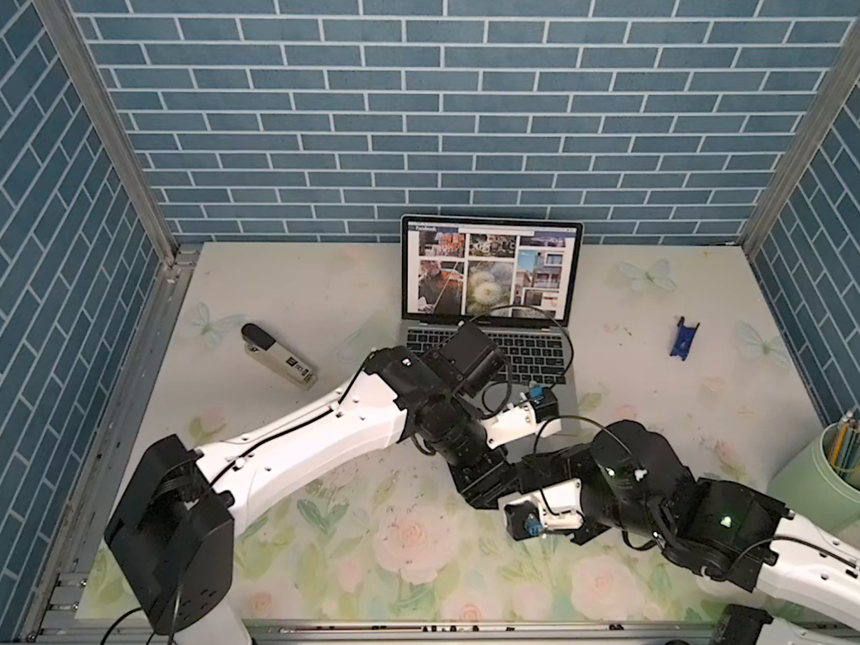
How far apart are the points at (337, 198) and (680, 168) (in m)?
0.648
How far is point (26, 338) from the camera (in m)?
0.838
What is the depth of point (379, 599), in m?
0.818
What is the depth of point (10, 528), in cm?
80.5
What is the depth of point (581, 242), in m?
1.009
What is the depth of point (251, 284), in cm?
118.0
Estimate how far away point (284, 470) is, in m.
0.479
